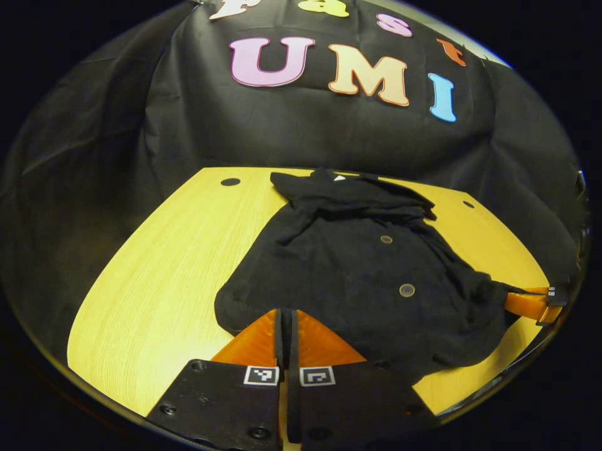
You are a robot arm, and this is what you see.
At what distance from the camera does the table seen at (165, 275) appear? 210mm, roughly.
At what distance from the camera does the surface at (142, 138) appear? 480mm, roughly.
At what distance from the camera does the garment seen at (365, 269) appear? 246mm, roughly.
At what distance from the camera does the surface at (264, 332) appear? 102mm, roughly.
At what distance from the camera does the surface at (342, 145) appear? 648mm, roughly.
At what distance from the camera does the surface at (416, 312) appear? 186mm, roughly.
